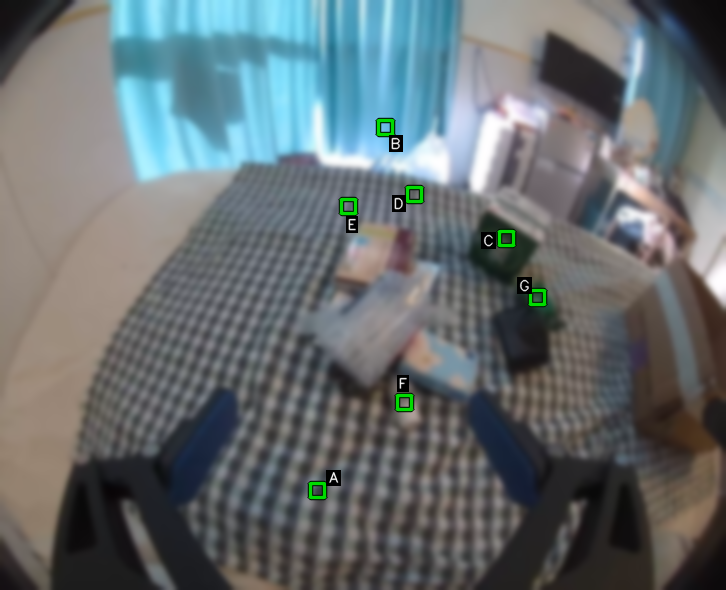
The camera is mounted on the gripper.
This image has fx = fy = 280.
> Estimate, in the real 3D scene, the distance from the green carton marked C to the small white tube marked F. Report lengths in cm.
22.1 centimetres
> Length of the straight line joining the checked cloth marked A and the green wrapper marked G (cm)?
31.1 centimetres
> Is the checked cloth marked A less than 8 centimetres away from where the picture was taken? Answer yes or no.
No
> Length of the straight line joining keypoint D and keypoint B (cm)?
174.6 centimetres
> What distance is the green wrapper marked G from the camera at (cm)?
28.3 centimetres
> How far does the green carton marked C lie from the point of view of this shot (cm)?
28.7 centimetres
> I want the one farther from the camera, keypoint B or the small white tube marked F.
Keypoint B
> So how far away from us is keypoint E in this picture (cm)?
40.6 centimetres
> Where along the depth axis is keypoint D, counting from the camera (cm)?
41.6 centimetres
